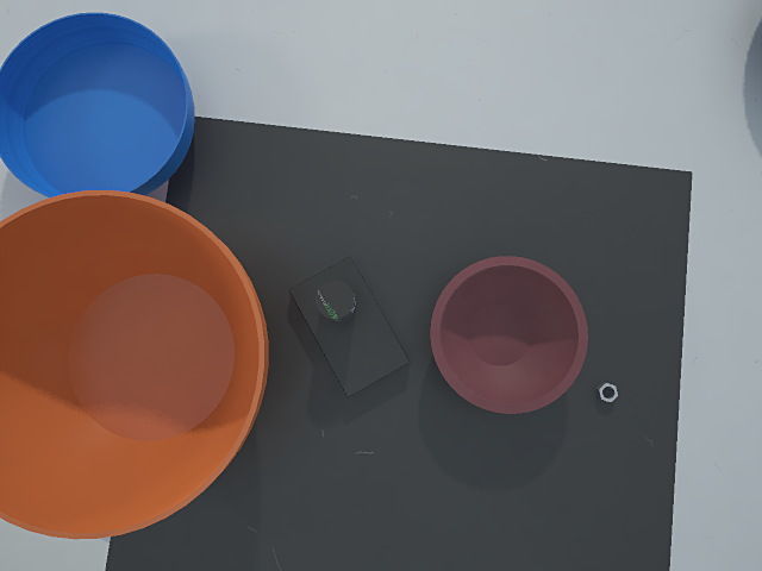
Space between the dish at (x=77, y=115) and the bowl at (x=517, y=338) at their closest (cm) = 16.4
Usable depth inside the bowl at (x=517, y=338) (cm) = 2.4
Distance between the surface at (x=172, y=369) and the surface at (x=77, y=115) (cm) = 16.1
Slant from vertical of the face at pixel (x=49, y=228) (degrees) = 14
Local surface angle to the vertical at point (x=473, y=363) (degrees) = 54
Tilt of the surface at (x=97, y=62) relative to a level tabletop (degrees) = 0
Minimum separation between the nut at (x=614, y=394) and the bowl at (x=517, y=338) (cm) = 2.8
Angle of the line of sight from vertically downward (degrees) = 6
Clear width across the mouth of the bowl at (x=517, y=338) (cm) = 7.3
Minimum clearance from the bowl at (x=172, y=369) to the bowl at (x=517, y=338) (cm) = 8.4
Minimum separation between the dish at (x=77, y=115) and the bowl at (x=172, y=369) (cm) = 1.8
